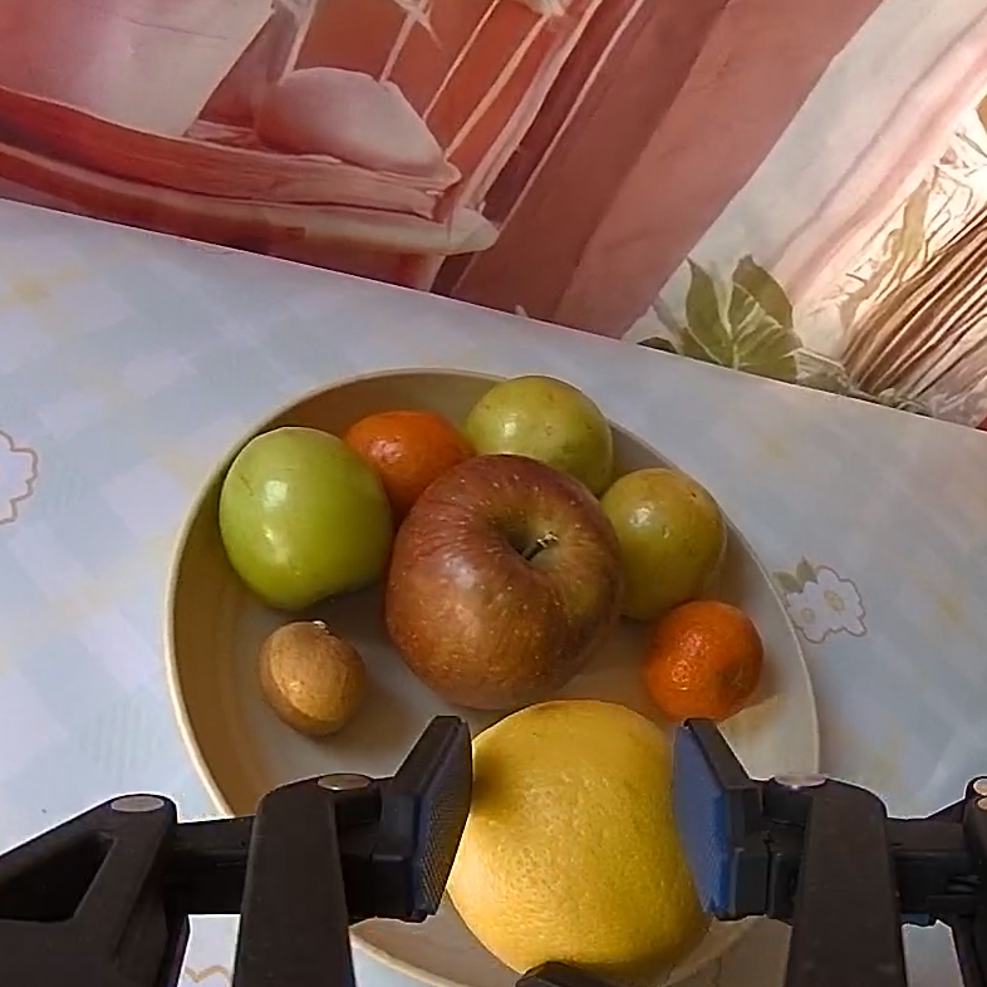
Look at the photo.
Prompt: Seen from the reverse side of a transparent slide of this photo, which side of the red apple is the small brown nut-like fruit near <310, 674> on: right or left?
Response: right

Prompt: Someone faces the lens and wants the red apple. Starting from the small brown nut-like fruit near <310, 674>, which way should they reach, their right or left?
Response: left

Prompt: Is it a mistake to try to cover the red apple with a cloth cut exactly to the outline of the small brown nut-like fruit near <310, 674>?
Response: yes

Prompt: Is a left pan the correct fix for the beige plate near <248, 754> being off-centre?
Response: yes

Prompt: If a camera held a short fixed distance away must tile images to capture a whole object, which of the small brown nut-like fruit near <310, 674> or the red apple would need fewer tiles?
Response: the small brown nut-like fruit

